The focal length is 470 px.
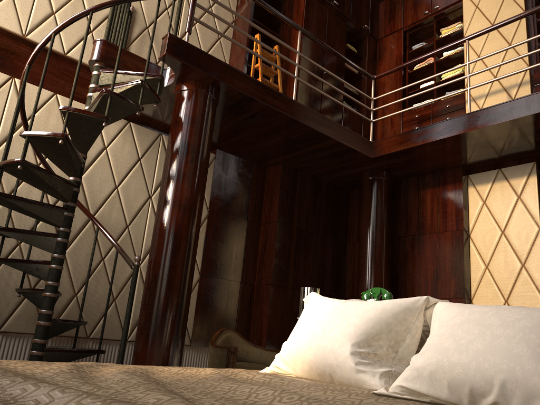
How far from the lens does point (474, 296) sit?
4.08m

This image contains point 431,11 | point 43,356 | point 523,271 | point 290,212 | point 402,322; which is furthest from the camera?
point 431,11

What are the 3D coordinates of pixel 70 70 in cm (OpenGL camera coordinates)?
(-161, 107, -378)

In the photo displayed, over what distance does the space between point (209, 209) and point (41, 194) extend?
1.46m

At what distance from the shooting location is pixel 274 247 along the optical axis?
4487 mm

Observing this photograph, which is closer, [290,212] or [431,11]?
[290,212]

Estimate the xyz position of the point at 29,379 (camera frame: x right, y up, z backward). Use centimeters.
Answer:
(-40, -30, -79)

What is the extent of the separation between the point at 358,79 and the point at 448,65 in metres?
1.03

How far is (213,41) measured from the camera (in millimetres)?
4690

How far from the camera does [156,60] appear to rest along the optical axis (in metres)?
4.23

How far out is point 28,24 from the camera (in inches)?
139

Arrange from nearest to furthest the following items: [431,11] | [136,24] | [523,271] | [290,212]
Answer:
[523,271], [136,24], [290,212], [431,11]

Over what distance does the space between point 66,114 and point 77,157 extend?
32 centimetres

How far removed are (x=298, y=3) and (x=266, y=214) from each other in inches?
93.6

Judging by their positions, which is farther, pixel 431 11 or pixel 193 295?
pixel 431 11

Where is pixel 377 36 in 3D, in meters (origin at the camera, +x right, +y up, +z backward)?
(1.35, 2.07, -5.84)

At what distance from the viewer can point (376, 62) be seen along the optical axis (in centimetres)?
576

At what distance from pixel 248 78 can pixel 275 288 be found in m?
1.97

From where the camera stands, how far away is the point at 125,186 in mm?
3831

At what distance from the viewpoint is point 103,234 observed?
12.0ft

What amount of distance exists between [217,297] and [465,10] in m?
3.88

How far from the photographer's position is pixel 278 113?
3.68 m

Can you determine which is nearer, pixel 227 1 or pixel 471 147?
pixel 471 147
